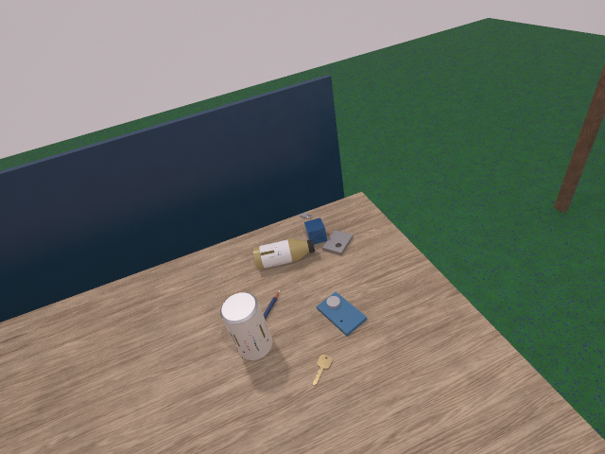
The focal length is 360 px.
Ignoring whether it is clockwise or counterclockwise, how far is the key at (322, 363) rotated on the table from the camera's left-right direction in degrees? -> 63
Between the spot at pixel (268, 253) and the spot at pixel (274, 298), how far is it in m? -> 0.105
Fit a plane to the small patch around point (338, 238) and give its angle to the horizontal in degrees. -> 1
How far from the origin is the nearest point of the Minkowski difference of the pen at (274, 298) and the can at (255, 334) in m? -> 0.012
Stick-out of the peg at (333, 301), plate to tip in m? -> 0.007
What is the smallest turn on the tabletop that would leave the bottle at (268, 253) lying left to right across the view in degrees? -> 8
